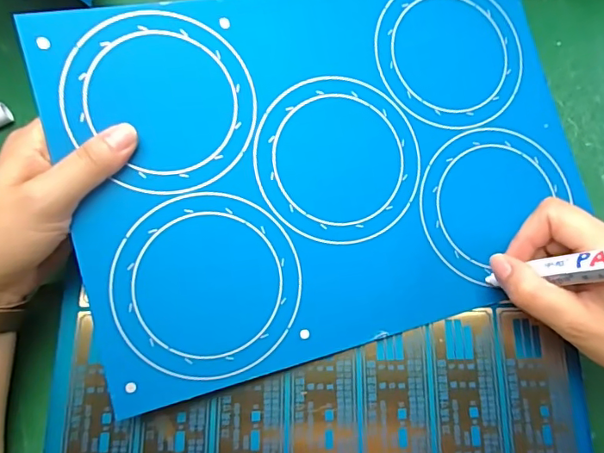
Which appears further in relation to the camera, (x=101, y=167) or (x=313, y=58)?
(x=313, y=58)

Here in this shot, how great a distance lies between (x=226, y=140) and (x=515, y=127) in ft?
0.60

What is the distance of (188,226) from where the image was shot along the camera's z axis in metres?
0.28

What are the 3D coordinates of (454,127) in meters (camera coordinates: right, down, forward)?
(0.098, -0.064, 0.303)

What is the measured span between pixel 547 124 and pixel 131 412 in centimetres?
30.3

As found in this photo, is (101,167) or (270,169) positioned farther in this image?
(270,169)

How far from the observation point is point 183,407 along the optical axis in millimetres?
284

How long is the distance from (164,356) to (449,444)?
0.542ft

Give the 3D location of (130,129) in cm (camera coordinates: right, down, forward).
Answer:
(-9.0, -5.2, 26.5)

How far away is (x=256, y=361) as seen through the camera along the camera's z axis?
27.4 centimetres

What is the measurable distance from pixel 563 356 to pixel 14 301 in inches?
12.33

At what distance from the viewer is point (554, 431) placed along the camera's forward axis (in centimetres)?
27.3

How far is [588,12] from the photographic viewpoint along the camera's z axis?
36.8cm

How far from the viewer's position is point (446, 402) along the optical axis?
0.910ft

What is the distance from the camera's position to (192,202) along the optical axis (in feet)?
0.91

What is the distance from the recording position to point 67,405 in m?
0.28

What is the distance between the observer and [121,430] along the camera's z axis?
0.923ft

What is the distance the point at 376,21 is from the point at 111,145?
0.18 meters

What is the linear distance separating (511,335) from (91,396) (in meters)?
0.25

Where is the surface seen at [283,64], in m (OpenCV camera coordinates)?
(-0.011, -0.097, 0.290)
